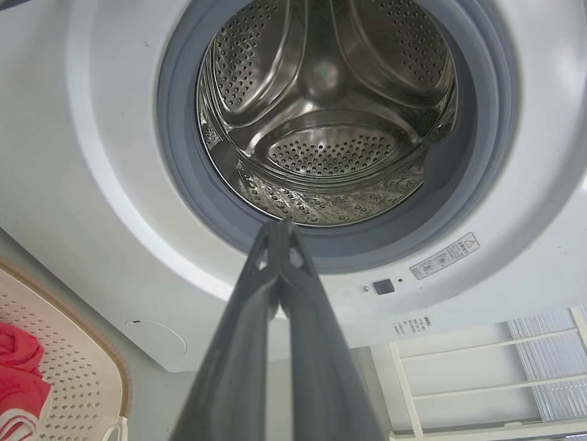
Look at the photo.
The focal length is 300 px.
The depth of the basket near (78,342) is 36.9 cm.
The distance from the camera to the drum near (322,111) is 64.5 cm.
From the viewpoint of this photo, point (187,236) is 38.8 cm away.
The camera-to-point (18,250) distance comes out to 42.8 cm.
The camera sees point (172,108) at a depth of 29.3 cm.
